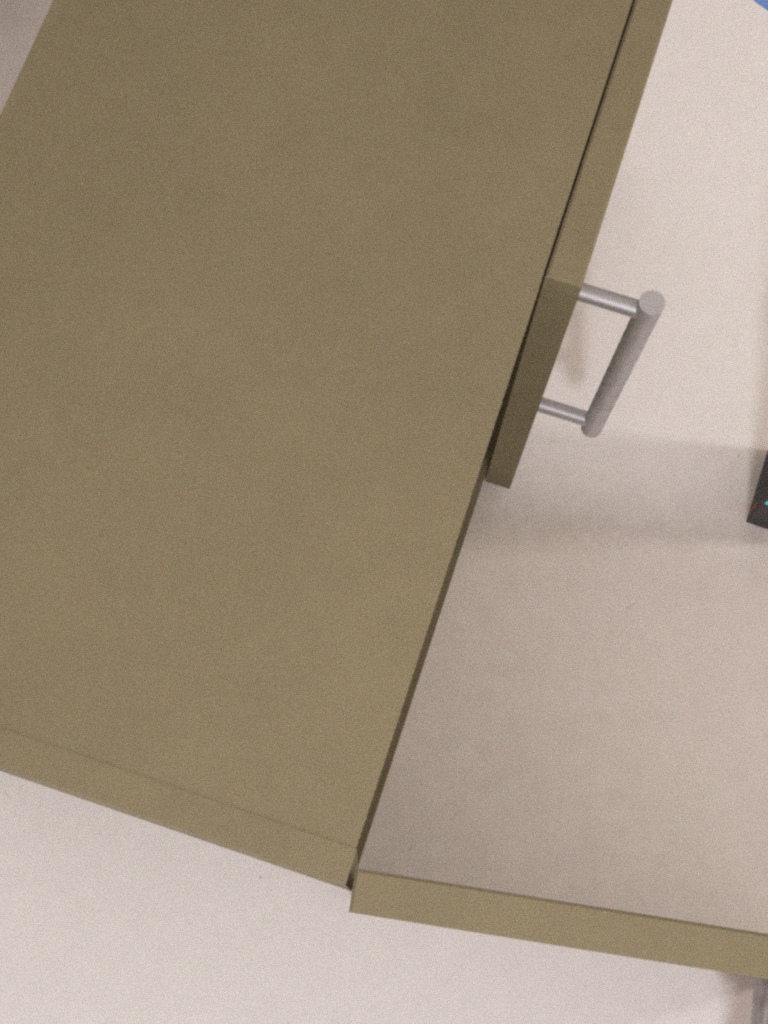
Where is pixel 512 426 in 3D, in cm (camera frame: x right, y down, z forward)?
(6.2, -4.1, 67.0)

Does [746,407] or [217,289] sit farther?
[746,407]

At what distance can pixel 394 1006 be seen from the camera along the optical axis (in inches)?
27.22

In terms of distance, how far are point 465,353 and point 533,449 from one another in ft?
0.899

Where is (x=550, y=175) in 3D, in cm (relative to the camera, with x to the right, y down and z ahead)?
(6.3, -12.7, 52.4)

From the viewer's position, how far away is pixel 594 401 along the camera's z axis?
0.678 m

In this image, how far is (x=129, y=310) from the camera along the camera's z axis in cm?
50.6

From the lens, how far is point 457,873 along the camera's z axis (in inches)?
27.92

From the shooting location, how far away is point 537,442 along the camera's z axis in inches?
30.42

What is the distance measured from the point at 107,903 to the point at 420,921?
301 mm

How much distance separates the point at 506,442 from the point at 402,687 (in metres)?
0.248

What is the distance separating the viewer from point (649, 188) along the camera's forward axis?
0.816 meters

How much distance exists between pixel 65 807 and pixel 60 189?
338mm

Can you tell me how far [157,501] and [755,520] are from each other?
38.7 centimetres

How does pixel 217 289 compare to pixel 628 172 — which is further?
pixel 628 172

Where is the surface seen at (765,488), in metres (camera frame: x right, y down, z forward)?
(0.202, -0.012, 0.738)

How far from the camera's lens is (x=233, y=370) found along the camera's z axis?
0.500 meters

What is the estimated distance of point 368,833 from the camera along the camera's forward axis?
2.305 feet

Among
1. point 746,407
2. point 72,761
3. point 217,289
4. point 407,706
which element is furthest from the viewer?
point 746,407

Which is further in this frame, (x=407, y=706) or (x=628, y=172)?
(x=628, y=172)

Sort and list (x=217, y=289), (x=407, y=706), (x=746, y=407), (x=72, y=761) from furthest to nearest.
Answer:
(x=746, y=407) → (x=407, y=706) → (x=217, y=289) → (x=72, y=761)

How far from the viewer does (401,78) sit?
53.4 centimetres
